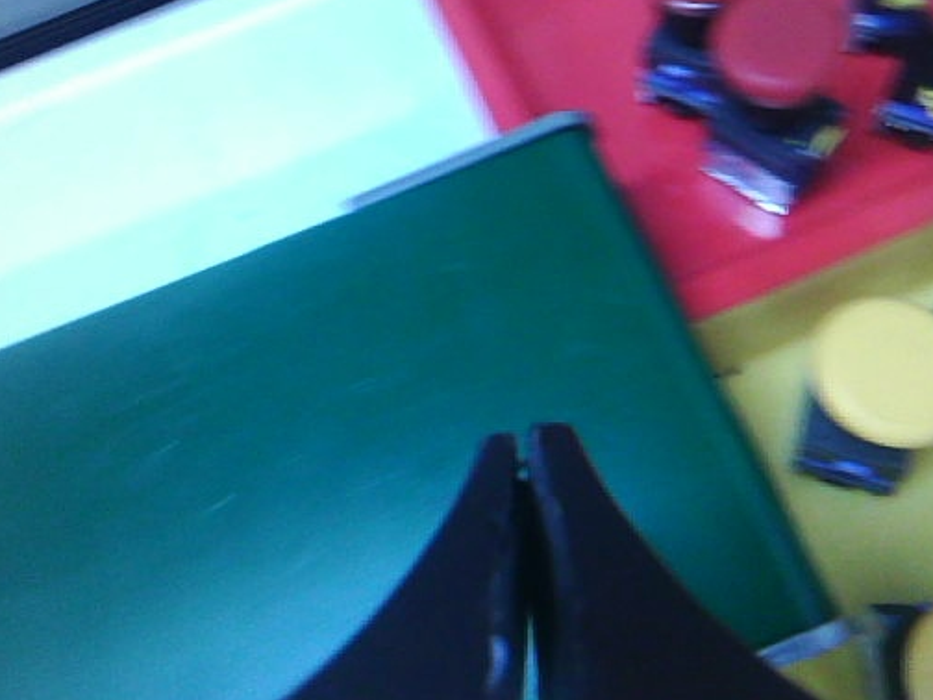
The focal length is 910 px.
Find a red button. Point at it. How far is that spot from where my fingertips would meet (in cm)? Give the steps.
Where the fingertips would meet: at (541, 502), depth ~ 11.7 cm
Red button: at (780, 37), depth ~ 26.8 cm
Ahead = object depth - fingertip depth = 26.8 - 11.7 = 15.1 cm
Right of the fingertips ~ 7.4 cm
Down from the fingertips ~ -9.5 cm
Straight-line distance = sqrt(ahead**2 + right**2 + down**2) = sqrt(15.1**2 + 7.4**2 + (-9.5)**2) = 19.3 cm
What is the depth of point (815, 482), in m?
0.29
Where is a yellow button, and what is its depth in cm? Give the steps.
Location: (891, 365)
Edge pixels: (894, 300), (894, 447)
Size in the image = 447 - 300 = 147 px
Physical size ~ 3.7 cm
Distance from the camera = focal length * physical size / size in the image = 910 * 3.7 / 147 = 22.9 cm
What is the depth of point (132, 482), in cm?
24.6
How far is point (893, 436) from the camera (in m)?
0.22
